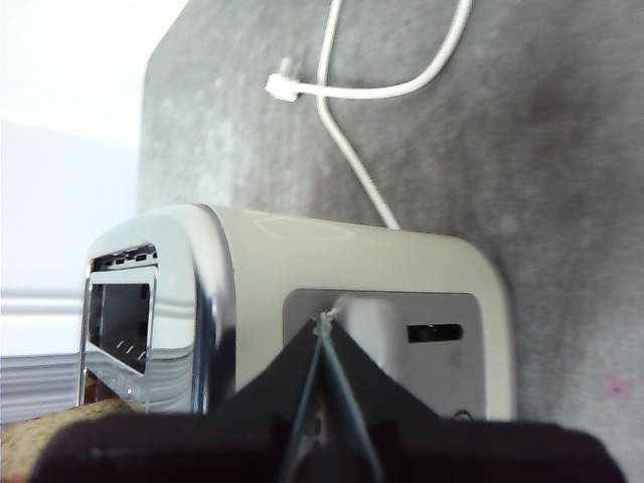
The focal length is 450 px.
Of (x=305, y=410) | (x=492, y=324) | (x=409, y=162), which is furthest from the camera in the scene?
(x=409, y=162)

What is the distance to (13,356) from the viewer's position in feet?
3.62

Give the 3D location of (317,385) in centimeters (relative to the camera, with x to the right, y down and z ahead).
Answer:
(-0.3, 3.6, 11.1)

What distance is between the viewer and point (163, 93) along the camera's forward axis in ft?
3.16

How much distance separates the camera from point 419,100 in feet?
1.10

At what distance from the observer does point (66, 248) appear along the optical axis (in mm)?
1122

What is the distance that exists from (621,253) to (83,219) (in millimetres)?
1169

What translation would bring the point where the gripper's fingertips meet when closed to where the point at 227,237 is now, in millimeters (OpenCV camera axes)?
(-36, -27, 25)

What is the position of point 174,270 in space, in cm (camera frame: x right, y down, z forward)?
(-6.0, 1.2, 17.5)

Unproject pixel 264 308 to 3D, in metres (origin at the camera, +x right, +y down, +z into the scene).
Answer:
(-0.023, 0.023, 0.155)

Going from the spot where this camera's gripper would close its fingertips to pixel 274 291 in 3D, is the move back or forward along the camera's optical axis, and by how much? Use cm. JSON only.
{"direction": "forward", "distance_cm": 2.5}

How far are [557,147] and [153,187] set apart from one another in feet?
2.86

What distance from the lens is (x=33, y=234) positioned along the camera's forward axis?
1.08 m

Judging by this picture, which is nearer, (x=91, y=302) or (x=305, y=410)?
(x=305, y=410)

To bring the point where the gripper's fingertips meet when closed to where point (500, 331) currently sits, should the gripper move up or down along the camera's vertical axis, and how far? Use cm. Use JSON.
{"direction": "down", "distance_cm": 2.0}

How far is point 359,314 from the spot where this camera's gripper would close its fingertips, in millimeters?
25

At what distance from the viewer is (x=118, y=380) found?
238 millimetres

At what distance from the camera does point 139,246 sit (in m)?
0.21

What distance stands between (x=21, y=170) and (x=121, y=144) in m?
0.22

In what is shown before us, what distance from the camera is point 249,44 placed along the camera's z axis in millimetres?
604

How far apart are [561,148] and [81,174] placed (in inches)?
43.64

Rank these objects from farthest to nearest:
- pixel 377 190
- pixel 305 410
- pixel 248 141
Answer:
1. pixel 248 141
2. pixel 377 190
3. pixel 305 410

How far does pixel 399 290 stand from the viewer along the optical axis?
0.19 m

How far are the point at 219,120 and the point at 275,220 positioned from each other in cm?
53.7

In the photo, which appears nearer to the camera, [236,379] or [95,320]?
[236,379]

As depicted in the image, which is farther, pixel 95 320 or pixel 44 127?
pixel 44 127

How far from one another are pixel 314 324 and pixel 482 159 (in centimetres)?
20.3
